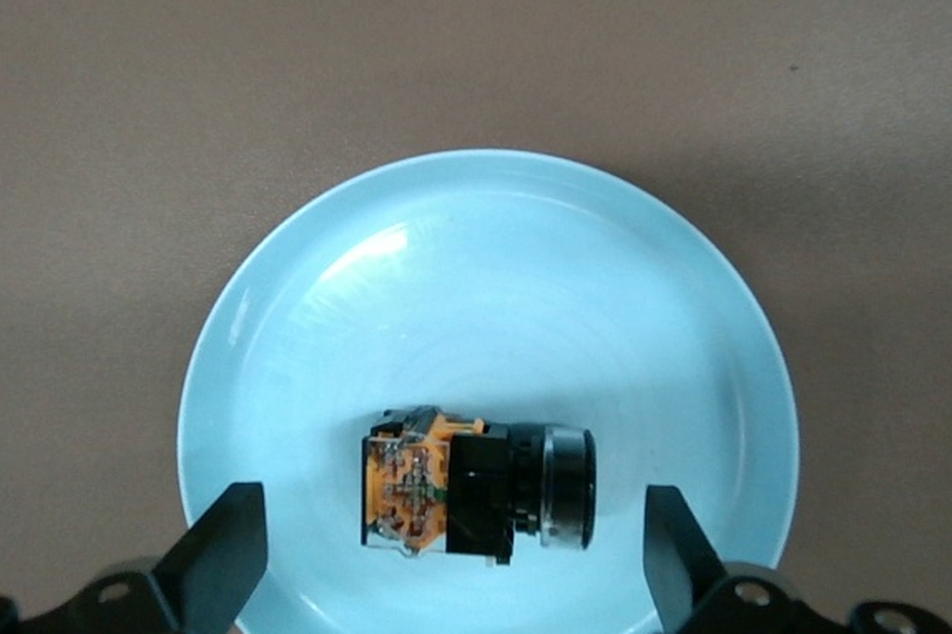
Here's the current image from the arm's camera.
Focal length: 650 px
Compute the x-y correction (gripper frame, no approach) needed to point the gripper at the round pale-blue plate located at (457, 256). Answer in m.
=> You'd move 0.001 meters left and 0.065 meters up.
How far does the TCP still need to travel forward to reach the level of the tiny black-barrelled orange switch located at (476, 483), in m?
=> About 0.017 meters, forward only.
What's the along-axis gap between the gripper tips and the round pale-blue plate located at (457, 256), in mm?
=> 41 millimeters.
